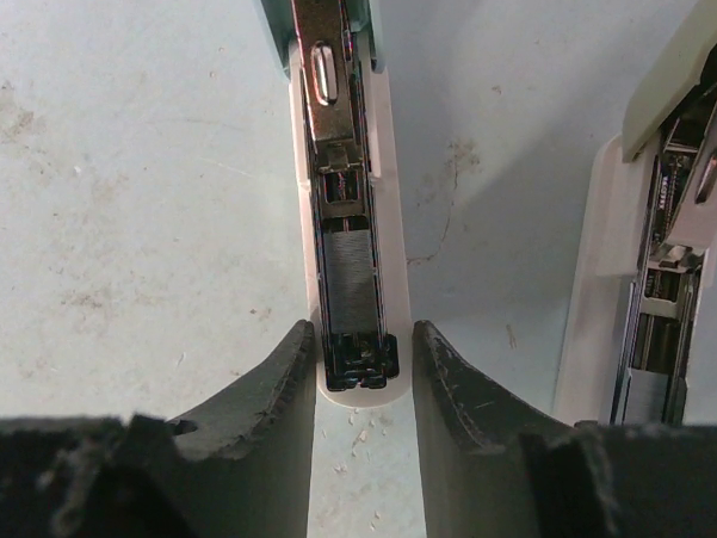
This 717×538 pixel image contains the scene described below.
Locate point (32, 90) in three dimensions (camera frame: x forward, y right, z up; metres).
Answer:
(0.168, -0.106, 0.058)

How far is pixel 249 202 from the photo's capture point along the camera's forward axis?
0.529 feet

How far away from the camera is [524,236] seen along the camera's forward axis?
155mm

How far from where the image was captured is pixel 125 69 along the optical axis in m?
0.17

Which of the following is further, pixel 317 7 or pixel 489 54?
pixel 489 54

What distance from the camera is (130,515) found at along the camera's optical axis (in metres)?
0.04

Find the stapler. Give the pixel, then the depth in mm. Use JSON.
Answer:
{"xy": [346, 198], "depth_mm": 129}

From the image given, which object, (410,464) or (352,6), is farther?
(410,464)

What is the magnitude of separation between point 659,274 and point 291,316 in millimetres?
102

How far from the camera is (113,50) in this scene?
0.17 meters

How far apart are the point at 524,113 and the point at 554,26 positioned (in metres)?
0.03

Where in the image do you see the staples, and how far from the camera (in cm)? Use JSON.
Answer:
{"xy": [348, 278], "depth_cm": 13.0}

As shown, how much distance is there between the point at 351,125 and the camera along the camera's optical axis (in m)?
0.12

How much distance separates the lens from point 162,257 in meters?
0.16

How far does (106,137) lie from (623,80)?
162 millimetres

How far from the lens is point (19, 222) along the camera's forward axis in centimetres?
16.6

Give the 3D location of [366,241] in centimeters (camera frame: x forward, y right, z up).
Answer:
(13.0, 0.2, 0.7)

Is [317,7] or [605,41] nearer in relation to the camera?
[317,7]

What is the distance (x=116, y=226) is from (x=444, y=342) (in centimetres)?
11.0
